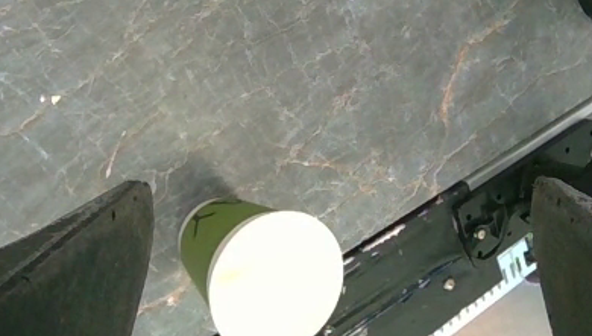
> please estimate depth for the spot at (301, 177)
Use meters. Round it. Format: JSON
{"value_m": 0.53}
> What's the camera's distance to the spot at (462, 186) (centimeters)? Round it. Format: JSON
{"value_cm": 61}
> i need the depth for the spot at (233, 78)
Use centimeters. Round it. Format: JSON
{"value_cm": 49}
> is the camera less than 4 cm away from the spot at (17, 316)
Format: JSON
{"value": false}
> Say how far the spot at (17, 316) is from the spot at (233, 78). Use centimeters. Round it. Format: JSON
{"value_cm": 41}
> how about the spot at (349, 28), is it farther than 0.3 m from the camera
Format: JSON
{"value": true}
